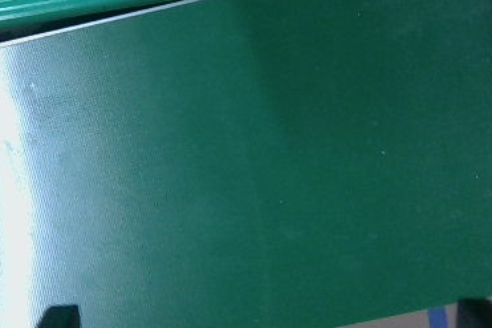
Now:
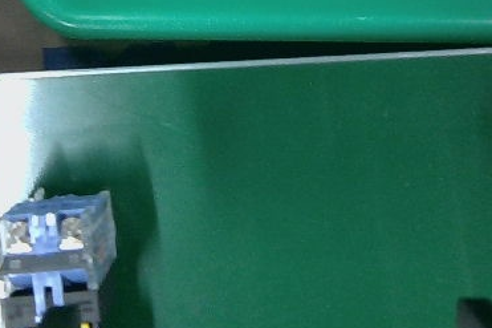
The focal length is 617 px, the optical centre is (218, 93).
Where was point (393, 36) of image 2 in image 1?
out of view
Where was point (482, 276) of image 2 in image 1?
[257, 176]
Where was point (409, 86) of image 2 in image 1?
[166, 33]
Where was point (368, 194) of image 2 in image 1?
[151, 125]
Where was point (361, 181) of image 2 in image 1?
[144, 115]
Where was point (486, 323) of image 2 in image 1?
on the gripper
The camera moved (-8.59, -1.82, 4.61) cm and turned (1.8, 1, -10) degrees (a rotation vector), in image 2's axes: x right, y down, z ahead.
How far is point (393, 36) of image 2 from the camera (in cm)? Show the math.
In image 1: out of view, so can't triangulate
Depth by eye ≈ 24.9 cm
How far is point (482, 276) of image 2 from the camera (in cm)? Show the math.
In image 1: (257, 176)
Lens distortion: small
Corrected for the turn = (257, 176) rotated by (-1.8, -1, 10) degrees = (230, 200)
Shift in x = 230 - 482 = -252 px
Pixels from centre = 230 - 218 = 12 px
Depth = (focal length * move right - pixels from centre * move ahead) / shift = (617 * (-8.59) - 12 * 4.61) / (-252) = (-5300.03 - 55.32) / (-252) = -5355.35 / (-252) = 21.3 cm
